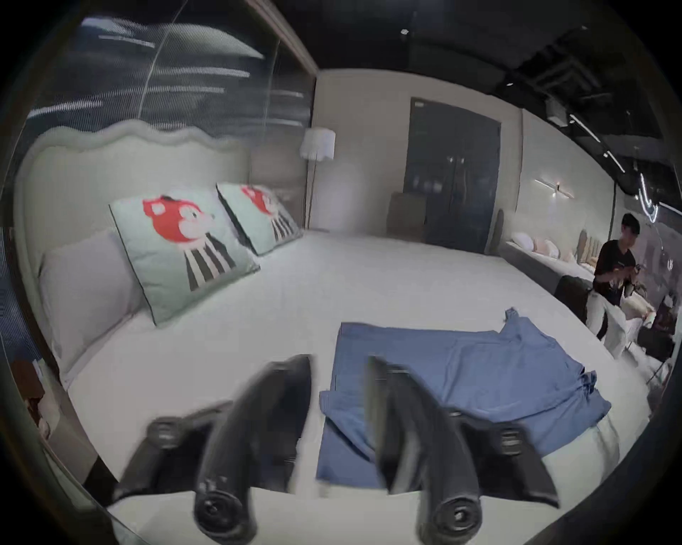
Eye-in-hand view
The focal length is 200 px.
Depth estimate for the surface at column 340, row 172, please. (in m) About 2.596 m.
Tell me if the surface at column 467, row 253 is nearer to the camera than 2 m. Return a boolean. true
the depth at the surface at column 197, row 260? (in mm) It's roughly 464 mm from the lens.
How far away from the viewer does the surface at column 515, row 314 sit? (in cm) Maybe 43.2 cm.
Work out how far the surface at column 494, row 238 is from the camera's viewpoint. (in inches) 97.6 in or so.
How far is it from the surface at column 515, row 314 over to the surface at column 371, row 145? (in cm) My estimate is 270.4 cm.
